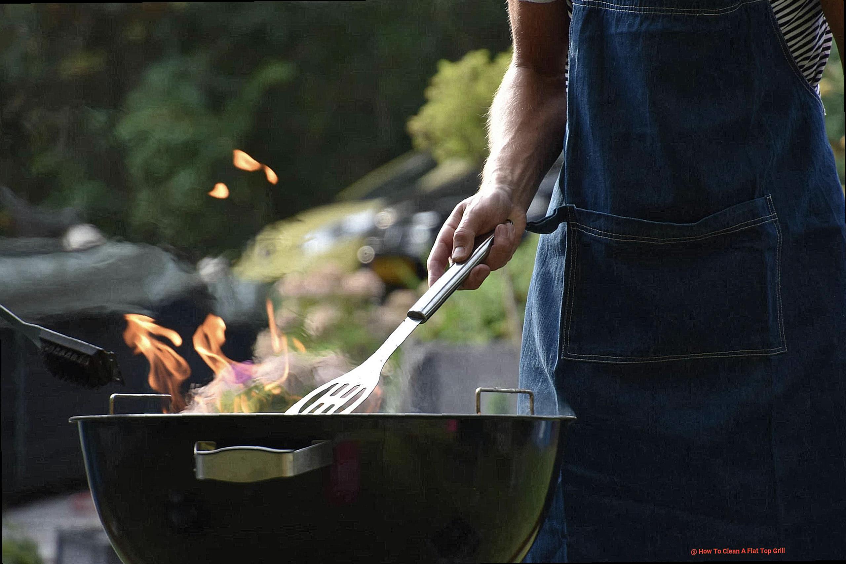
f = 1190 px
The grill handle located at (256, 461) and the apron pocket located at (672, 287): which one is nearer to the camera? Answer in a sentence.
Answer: From the camera's viewpoint, the closer of the grill handle located at (256, 461) and the apron pocket located at (672, 287) is the grill handle.
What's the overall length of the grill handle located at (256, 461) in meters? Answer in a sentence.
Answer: Judging from the image, the grill handle located at (256, 461) is about 0.14 m long.
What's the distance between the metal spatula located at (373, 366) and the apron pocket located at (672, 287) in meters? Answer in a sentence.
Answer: The apron pocket located at (672, 287) lies at a distance from the metal spatula located at (373, 366) of about 0.41 m.
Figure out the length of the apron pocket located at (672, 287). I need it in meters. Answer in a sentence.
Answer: Lengthwise, the apron pocket located at (672, 287) comes in at around 0.27 m.
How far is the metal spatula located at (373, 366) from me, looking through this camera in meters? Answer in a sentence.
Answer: Measured from the camera, the metal spatula located at (373, 366) is 1.35 m away.
